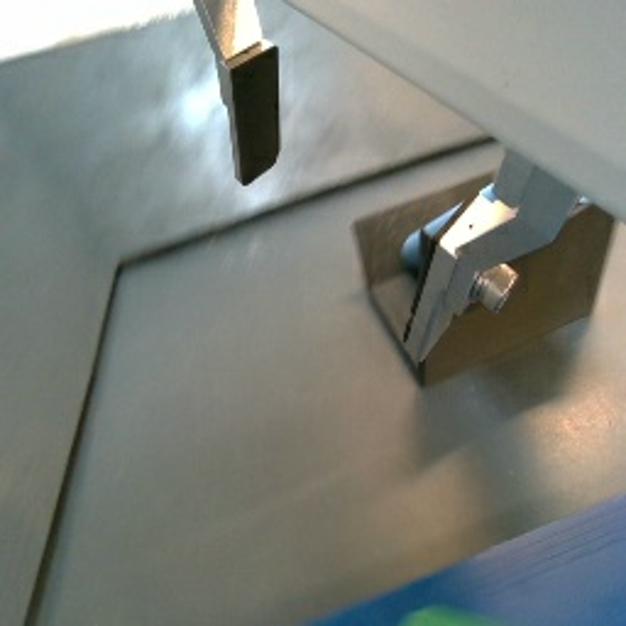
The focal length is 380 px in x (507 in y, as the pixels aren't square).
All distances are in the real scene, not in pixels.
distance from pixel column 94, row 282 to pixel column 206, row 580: 24 cm.
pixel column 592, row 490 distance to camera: 17 cm.
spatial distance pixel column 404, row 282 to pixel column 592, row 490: 14 cm.
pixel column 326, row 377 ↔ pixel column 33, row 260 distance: 24 cm.
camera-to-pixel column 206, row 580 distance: 17 cm.
